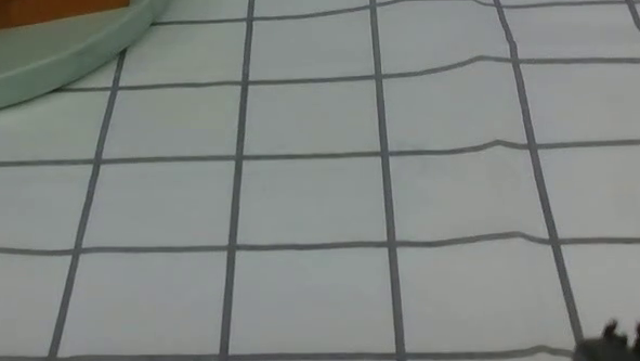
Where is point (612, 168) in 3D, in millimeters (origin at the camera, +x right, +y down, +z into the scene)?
(89, -4, 310)

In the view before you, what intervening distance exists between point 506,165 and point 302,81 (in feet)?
0.26

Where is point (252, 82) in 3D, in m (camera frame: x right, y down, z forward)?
(-0.024, -0.035, 0.349)

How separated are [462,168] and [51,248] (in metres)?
0.13

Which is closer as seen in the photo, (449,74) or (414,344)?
(414,344)

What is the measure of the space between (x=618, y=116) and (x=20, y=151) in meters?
0.20

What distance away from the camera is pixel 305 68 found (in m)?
0.35

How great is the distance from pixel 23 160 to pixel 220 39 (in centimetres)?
8.9

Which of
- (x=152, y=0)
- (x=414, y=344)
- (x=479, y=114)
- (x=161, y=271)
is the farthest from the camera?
(x=152, y=0)

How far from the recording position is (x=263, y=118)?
0.34m

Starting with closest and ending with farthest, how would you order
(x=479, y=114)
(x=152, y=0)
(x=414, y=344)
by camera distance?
(x=414, y=344)
(x=479, y=114)
(x=152, y=0)

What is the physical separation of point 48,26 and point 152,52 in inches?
1.77

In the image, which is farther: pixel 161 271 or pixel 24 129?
pixel 24 129

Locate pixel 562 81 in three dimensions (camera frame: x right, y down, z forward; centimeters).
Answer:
(8.2, -3.3, 34.0)

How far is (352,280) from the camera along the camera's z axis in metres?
0.28

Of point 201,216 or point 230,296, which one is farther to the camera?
point 201,216

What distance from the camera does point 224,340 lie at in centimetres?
27.0

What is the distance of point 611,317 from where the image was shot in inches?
10.66

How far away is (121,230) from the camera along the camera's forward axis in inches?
11.86

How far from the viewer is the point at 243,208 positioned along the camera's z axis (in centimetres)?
30.5

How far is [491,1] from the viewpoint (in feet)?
1.23

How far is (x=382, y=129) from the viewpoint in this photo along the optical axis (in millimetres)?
329

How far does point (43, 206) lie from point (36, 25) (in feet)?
0.32
